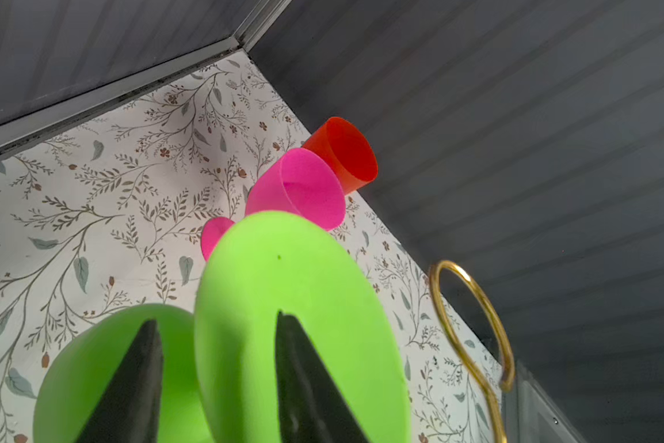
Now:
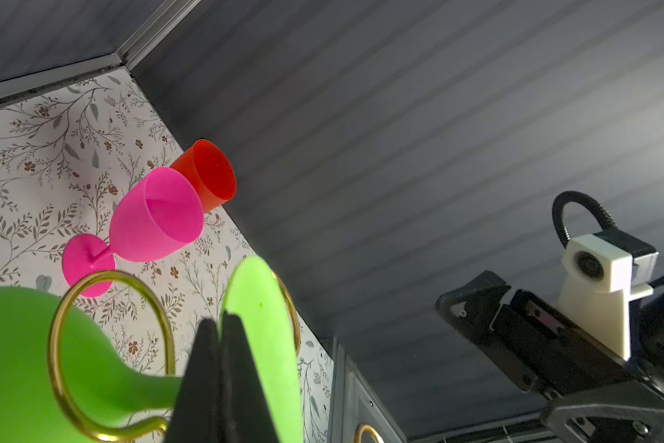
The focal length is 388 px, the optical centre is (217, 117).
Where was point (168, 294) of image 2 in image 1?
hidden
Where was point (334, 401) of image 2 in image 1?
[505, 413]
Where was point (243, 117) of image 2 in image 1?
[374, 90]
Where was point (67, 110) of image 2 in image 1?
[193, 97]
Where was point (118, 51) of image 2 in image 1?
[235, 34]
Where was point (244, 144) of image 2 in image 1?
[376, 120]
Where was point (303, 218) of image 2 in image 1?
[454, 200]
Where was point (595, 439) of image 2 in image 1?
out of view
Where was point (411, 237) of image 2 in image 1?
[611, 225]
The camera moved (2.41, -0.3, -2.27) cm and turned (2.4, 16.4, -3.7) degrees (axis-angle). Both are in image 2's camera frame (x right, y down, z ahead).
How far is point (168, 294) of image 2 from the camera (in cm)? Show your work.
Match in image 1: hidden, so can't triangulate
Estimated depth ≈ 56.2 cm
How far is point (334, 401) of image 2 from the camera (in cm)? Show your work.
Match in image 1: (505, 413)
Lens distortion: small, but non-square pixels can throw off triangulation
Estimated depth ≈ 72.7 cm
